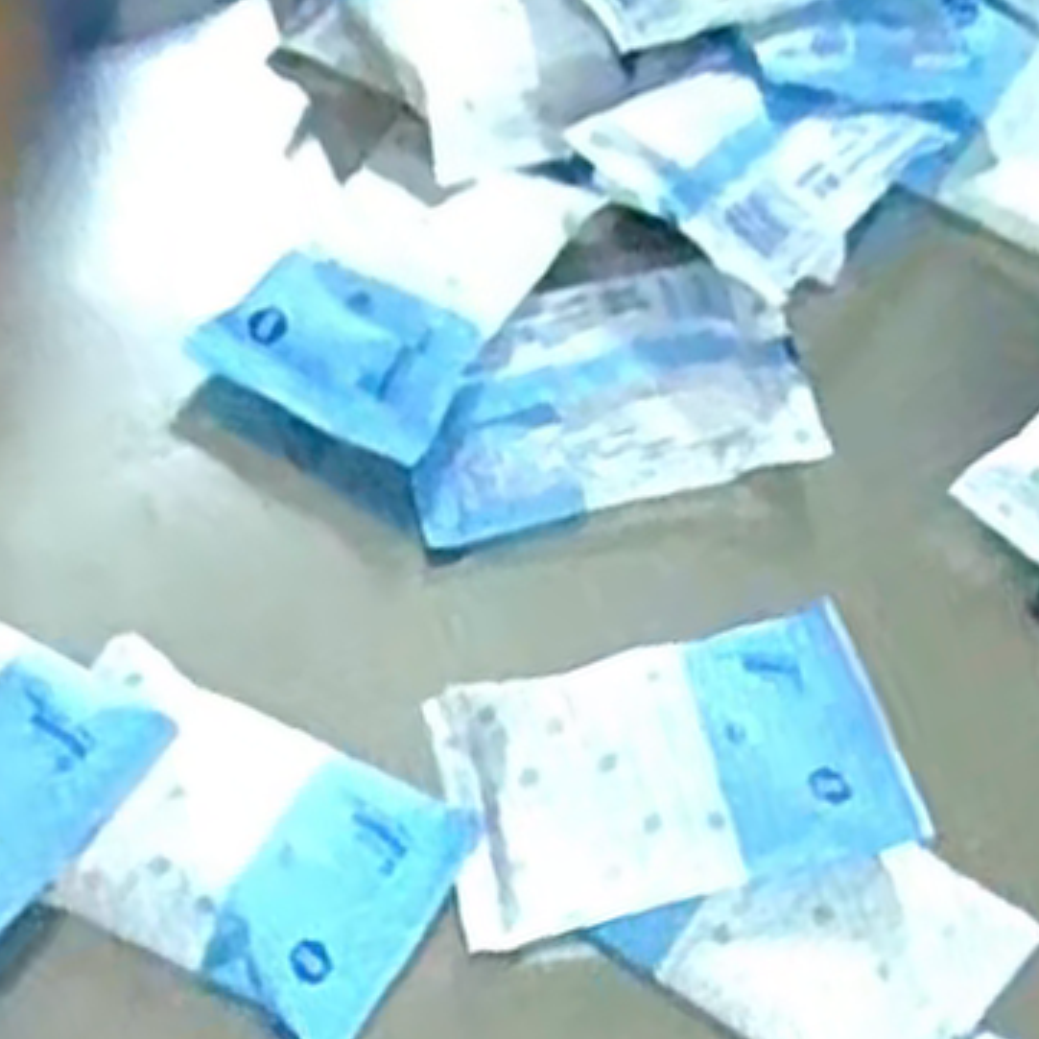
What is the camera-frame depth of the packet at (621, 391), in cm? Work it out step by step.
Edge pixels: (410, 483), (809, 380)
Actual span across the view ≈ 13.0 cm
Apparent span = √((809 - 410)² + (483 - 380)²) = 412 px
Focal length ≈ 2180 px
Depth = focal length · actual span / apparent span = 2180 · 13.0 / 412 = 68.8 cm
